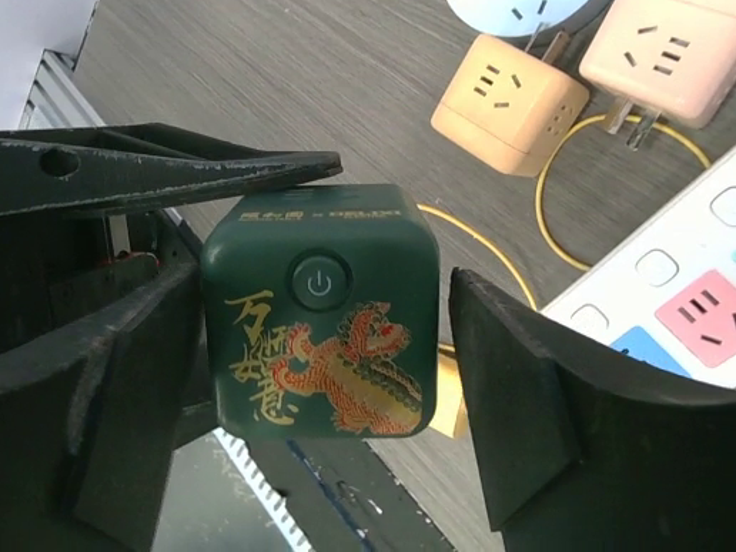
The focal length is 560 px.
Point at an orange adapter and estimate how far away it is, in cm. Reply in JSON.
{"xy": [509, 104], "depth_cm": 28.1}
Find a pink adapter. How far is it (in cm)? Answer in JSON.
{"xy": [673, 39], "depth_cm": 23.8}
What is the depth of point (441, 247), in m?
0.368
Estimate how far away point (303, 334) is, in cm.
13.3
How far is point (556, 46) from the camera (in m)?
0.295
